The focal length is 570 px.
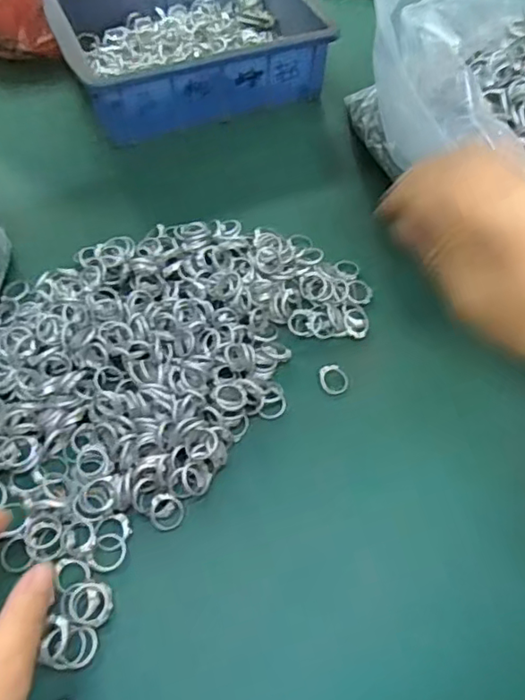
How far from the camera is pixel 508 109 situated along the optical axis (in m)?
0.391

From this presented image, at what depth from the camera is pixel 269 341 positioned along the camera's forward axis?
0.416 metres

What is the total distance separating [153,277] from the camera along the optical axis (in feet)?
1.427

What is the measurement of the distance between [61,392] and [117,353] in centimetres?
4.4

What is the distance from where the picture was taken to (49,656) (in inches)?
11.89

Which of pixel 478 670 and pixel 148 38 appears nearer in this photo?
pixel 478 670

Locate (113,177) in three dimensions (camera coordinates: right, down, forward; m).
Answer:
(-0.140, -0.162, 0.543)

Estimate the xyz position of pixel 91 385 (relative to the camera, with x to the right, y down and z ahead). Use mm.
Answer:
(-114, 24, 386)

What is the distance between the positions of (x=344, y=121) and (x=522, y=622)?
1.529 ft

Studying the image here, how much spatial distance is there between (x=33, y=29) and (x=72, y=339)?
1.245 feet

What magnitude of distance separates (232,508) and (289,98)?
422mm

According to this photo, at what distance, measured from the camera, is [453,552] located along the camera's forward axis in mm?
354

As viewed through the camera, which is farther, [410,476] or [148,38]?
[148,38]

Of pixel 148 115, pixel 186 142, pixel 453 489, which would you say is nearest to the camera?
pixel 453 489

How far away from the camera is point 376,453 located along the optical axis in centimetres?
37.8

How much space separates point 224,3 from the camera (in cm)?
61.6

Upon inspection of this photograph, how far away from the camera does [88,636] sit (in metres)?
0.307

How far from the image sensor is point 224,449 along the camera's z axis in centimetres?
36.8

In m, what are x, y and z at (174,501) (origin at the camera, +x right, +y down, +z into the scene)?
(-0.053, 0.092, 0.348)

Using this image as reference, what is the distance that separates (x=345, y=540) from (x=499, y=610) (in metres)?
0.097

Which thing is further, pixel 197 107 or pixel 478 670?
pixel 197 107

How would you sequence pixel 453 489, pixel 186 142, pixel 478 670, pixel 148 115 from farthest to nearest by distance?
pixel 186 142, pixel 148 115, pixel 453 489, pixel 478 670

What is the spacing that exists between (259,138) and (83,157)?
17.2cm
